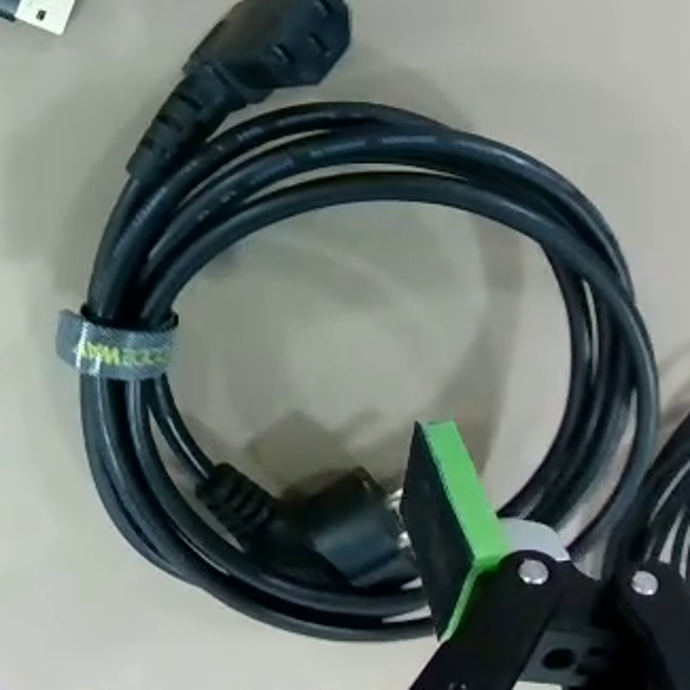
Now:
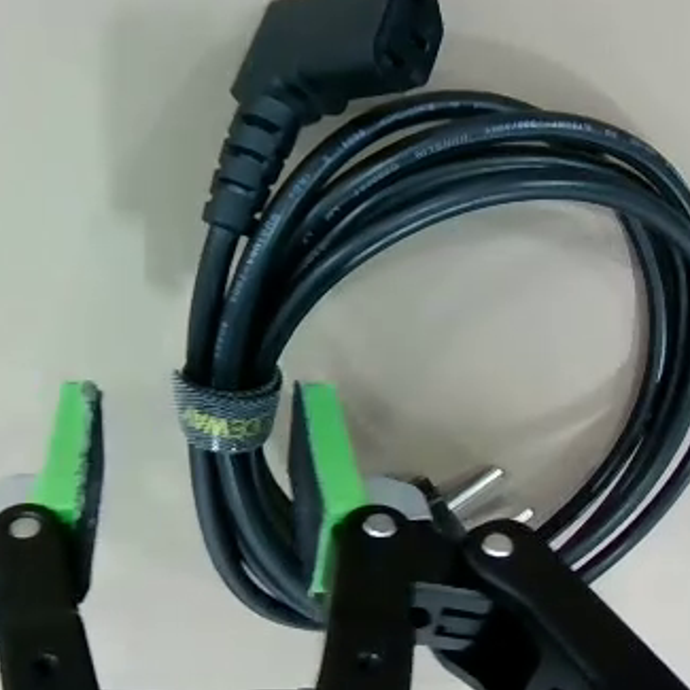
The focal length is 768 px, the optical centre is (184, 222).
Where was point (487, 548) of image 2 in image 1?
on the gripper
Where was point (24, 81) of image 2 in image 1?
out of view
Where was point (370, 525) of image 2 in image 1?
on the gripper
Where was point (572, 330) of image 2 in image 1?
out of view
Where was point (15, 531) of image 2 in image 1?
on the gripper
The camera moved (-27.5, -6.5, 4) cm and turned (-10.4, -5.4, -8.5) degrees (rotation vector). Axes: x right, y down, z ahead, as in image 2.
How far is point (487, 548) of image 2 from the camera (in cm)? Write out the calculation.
In image 1: it moves with the camera, so can't triangulate
Estimated depth ≈ 9.3 cm
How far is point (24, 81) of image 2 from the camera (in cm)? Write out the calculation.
In image 1: out of view, so can't triangulate
Estimated depth ≈ 17.7 cm
